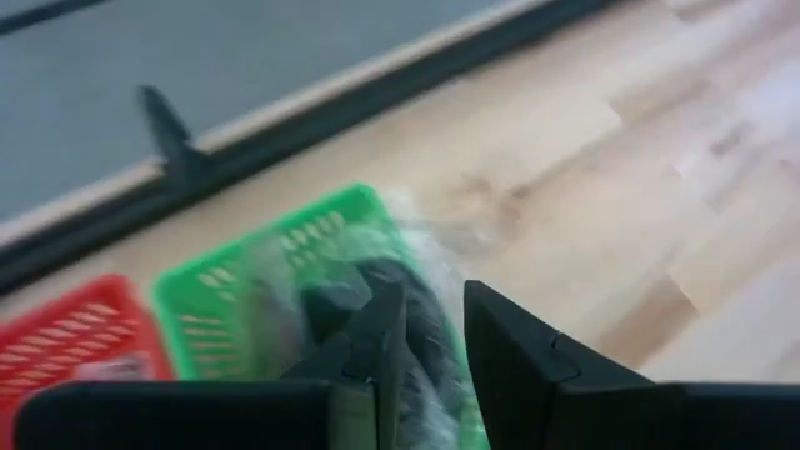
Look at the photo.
My camera shows the tray at (220, 306); should I move up or down in this frame to point straight at it?
Down.
Forward gap along the approach axis between gripper tips and the tray at (220, 306)? Spell it out.
Four inches.
Estimate the left/right move needed to align the gripper with the tray at (220, 306). Spell it out.
Four inches left.
